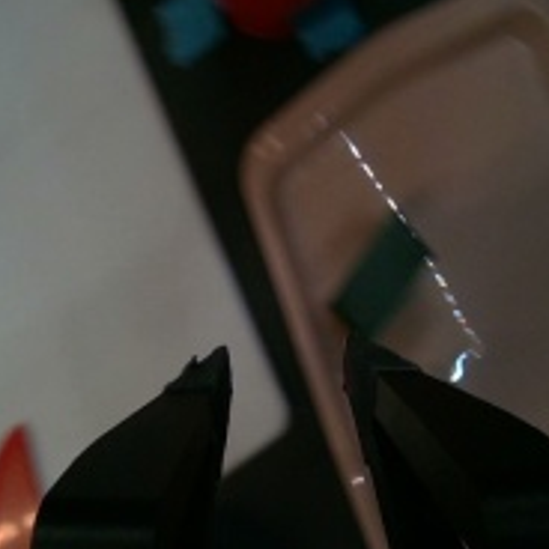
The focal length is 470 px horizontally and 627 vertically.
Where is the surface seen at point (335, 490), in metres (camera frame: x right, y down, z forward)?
(0.030, 0.079, 0.223)

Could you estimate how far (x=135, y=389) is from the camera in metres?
0.235

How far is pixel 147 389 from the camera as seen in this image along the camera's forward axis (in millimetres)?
234

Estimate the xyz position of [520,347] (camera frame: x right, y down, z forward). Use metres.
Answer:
(0.119, 0.027, 0.225)

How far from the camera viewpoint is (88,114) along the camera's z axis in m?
0.246

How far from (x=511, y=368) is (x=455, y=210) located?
64mm

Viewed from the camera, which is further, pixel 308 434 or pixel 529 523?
pixel 308 434

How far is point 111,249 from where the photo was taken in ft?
0.788

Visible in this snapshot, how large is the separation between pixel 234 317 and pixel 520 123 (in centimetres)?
15.9

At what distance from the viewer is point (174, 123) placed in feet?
0.800

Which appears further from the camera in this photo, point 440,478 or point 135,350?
point 135,350

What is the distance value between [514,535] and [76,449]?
21.8cm

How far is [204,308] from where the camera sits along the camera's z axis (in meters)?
0.235

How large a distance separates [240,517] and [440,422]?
0.159 metres

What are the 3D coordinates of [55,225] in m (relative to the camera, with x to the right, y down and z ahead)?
(-0.115, -0.019, 0.243)

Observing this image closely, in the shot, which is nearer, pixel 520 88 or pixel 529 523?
pixel 529 523

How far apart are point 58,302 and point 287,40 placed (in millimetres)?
156

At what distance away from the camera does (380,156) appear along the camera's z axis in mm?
239

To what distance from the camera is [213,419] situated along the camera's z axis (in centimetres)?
11.9

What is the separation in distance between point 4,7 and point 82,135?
0.070m

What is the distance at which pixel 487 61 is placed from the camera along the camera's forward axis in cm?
23.8
